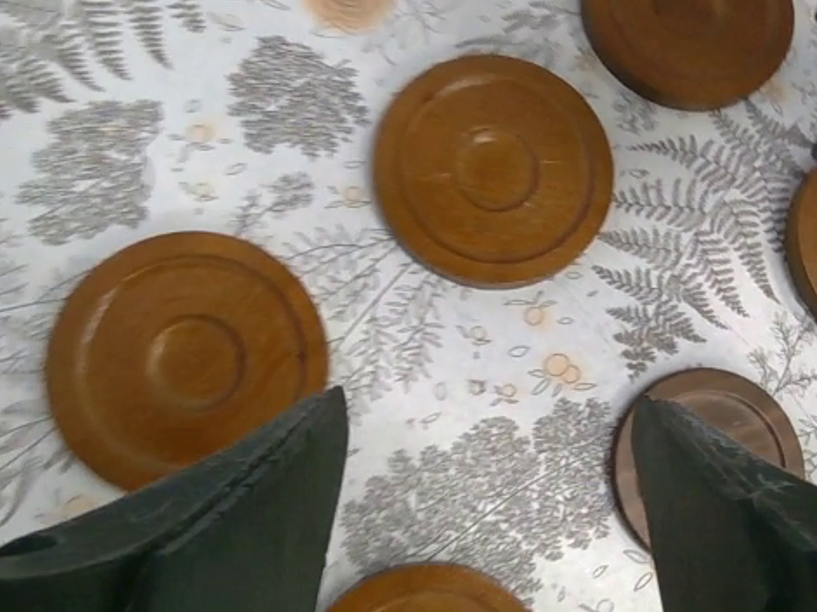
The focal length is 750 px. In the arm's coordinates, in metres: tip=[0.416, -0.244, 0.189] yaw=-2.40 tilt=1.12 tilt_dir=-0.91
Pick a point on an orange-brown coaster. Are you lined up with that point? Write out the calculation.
Orange-brown coaster: at (188, 351)
Going straight down, the gripper lands at: (432, 465)
Gap right in the picture ≈ -0.100 m
Gap up in the picture ≈ 0.044 m
Picture right, in the arm's axes = (cos(yaw), sin(yaw)) = (cos(-2.40), sin(-2.40)) = (-0.737, -0.675)
Picture up, in the arm's axes = (-sin(yaw), cos(yaw)) = (0.675, -0.737)
Move = gap right * picture right + gap up * picture up = -0.100 * (-0.737, -0.675) + 0.044 * (0.675, -0.737) = (0.103, 0.035) m
Target = tip + move = (0.416, -0.244) + (0.103, 0.035) = (0.519, -0.209) m
Distance to move = sqrt(0.103^2 + 0.035^2) = 0.109 m
Lined up (within 0.02 m)? 0.109 >= 0.02, so no
